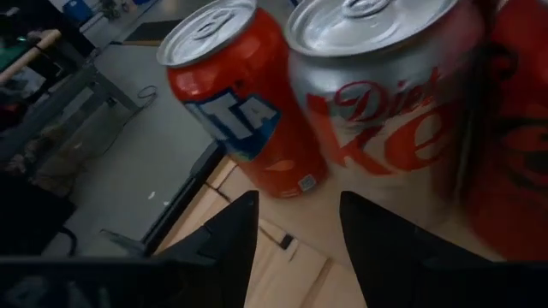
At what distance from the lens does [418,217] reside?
13.8 centimetres

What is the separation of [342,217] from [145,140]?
2413 mm

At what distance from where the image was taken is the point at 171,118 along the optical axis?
2.29 metres

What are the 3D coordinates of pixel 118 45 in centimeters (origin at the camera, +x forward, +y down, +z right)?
(397.0, -160.0, -227.5)

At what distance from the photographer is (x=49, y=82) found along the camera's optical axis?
2564mm

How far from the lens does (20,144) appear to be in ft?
6.97

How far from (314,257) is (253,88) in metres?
0.25

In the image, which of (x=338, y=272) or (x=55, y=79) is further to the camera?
(x=55, y=79)

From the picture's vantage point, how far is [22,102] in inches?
103.11

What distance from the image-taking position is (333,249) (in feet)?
0.56

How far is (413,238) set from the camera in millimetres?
67

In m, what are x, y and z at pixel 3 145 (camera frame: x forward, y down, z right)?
(2.027, -0.077, -2.009)

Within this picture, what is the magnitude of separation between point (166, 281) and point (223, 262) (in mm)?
25

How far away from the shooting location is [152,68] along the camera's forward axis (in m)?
3.01

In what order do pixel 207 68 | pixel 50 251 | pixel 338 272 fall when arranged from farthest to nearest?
pixel 50 251, pixel 338 272, pixel 207 68

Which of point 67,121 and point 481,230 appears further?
point 67,121

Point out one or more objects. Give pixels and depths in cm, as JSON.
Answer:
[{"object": "orange can", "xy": [244, 108], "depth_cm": 12.6}]

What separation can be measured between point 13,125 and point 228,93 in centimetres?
316.7
